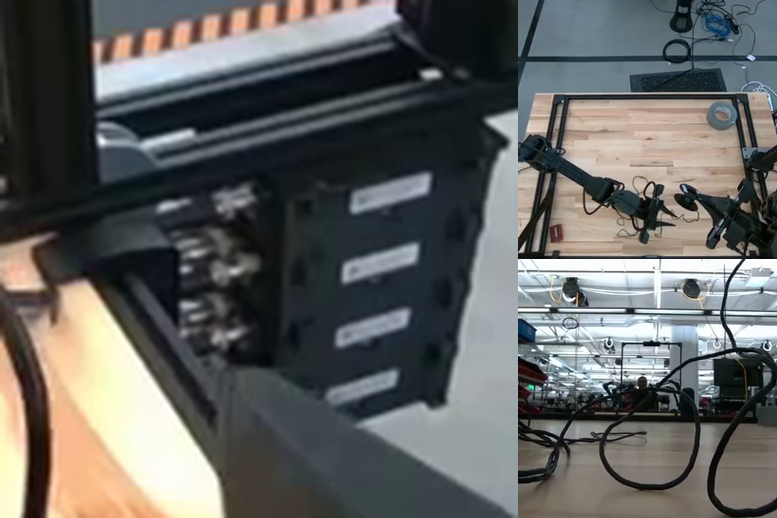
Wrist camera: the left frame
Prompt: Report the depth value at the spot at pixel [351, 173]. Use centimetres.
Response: 59.6 cm

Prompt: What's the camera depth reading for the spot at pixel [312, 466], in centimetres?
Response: 8.7 cm

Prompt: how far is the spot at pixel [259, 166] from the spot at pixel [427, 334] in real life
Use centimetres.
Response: 16.2 cm

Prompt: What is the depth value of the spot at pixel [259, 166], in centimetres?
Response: 57.3 cm

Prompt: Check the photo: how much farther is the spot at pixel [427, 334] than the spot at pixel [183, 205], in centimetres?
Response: 9.5 cm

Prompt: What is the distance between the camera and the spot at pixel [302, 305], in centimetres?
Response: 62.1 cm

